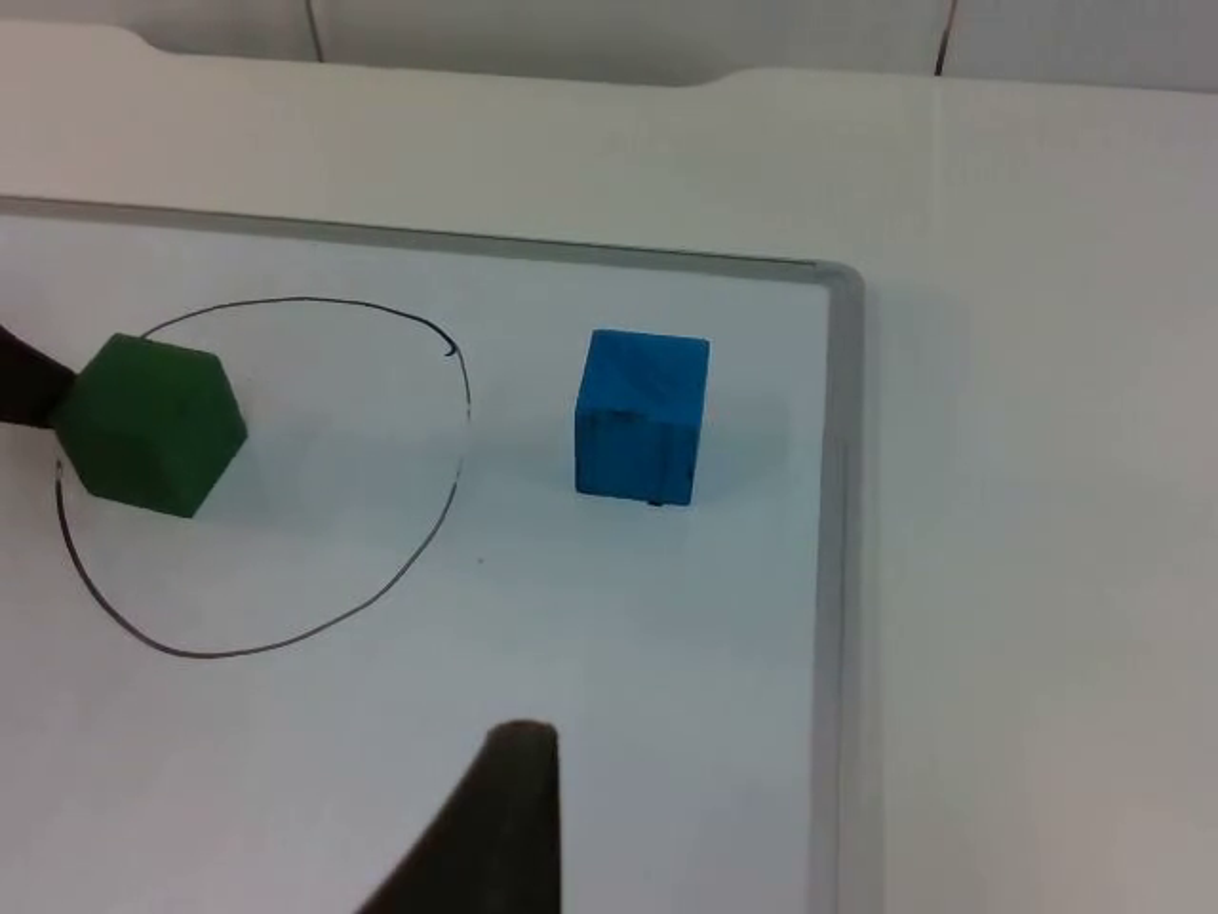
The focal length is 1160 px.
Q1. Sweeping the gripper from the image's right edge toward its left edge, which object does it meet first, the green cube located at (149, 429) or the solid bright blue cube located at (644, 379)?
A1. the solid bright blue cube

Q2. If this image were projected onto a thin screen and watched from in front of the screen, would the green cube located at (149, 429) appear to the right or left of the solid bright blue cube located at (644, 379)?
A2. left

